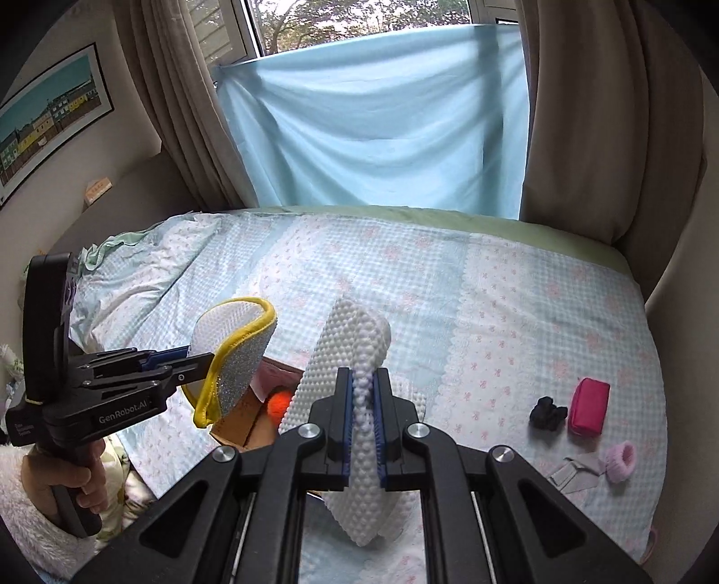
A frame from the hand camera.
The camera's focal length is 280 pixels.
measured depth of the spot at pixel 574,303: 0.496 m
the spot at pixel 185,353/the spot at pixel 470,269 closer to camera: the spot at pixel 185,353
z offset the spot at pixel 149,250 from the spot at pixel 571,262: 0.306 m
